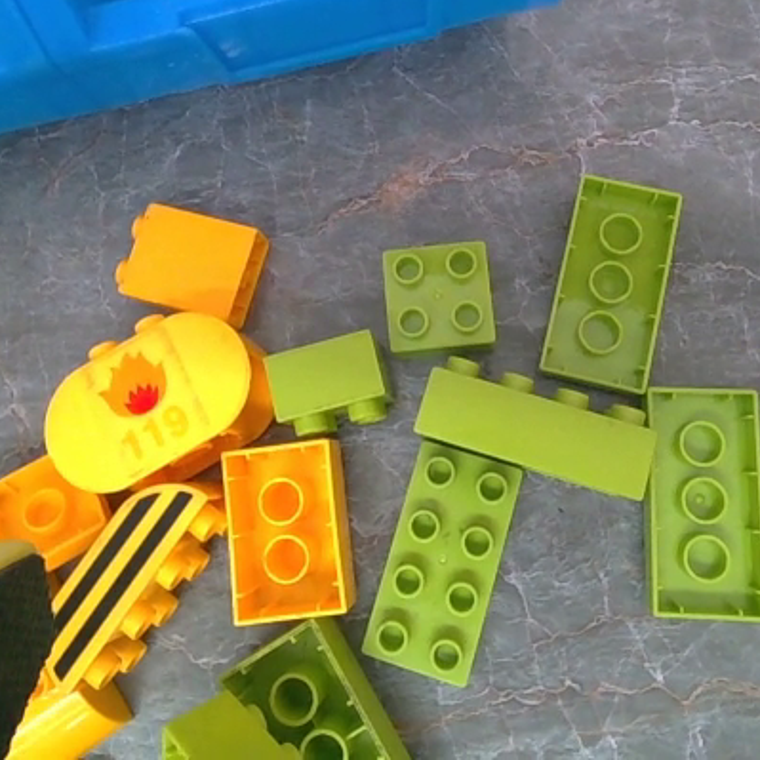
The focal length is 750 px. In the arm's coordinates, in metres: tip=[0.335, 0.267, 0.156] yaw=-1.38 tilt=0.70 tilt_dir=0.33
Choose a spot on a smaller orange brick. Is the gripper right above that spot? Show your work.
Smaller orange brick: pixel (197, 263)
Going straight down, the gripper lands at: (464, 519)
Gap right in the picture: about -0.084 m
Gap up in the picture: about 0.077 m
Picture right, in the arm's axes = (cos(yaw), sin(yaw)) = (cos(-1.38), sin(-1.38)) = (0.190, -0.982)
Picture up, in the arm's axes = (-sin(yaw), cos(yaw)) = (0.982, 0.190)
Move = gap right * picture right + gap up * picture up = -0.084 * (0.190, -0.982) + 0.077 * (0.982, 0.190) = (0.060, 0.097) m
Goal = tip + move = (0.335, 0.267) + (0.060, 0.097) = (0.395, 0.364) m
Length of the move = sqrt(0.060^2 + 0.097^2) = 0.114 m
Lined up (within 0.02 m)? 0.114 >= 0.02, so no
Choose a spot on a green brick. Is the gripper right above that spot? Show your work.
Green brick: pixel (606, 311)
Going straight down, the gripper lands at: (464, 519)
Gap right in the picture: about 0.043 m
Gap up in the picture: about 0.061 m
Picture right, in the arm's axes = (cos(yaw), sin(yaw)) = (cos(-1.38), sin(-1.38)) = (0.190, -0.982)
Picture up, in the arm's axes = (-sin(yaw), cos(yaw)) = (0.982, 0.190)
Move = gap right * picture right + gap up * picture up = 0.043 * (0.190, -0.982) + 0.061 * (0.982, 0.190) = (0.068, -0.031) m
Goal = tip + move = (0.335, 0.267) + (0.068, -0.031) = (0.403, 0.236) m
Length of the move = sqrt(0.068^2 + (-0.031)^2) = 0.075 m
Lined up (within 0.02 m)? 0.075 >= 0.02, so no
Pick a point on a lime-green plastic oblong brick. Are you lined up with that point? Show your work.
Lime-green plastic oblong brick: pixel (707, 555)
Going straight down, the gripper lands at: (464, 519)
Gap right in the picture: about 0.069 m
Gap up in the picture: about -0.010 m
Picture right, in the arm's axes = (cos(yaw), sin(yaw)) = (cos(-1.38), sin(-1.38)) = (0.190, -0.982)
Picture up, in the arm's axes = (-sin(yaw), cos(yaw)) = (0.982, 0.190)
Move = gap right * picture right + gap up * picture up = 0.069 * (0.190, -0.982) + (-0.010) * (0.982, 0.190) = (0.003, -0.070) m
Goal = tip + move = (0.335, 0.267) + (0.003, -0.070) = (0.338, 0.197) m
Length of the move = sqrt(0.003^2 + (-0.070)^2) = 0.070 m
Lined up (within 0.02 m)? 0.070 >= 0.02, so no
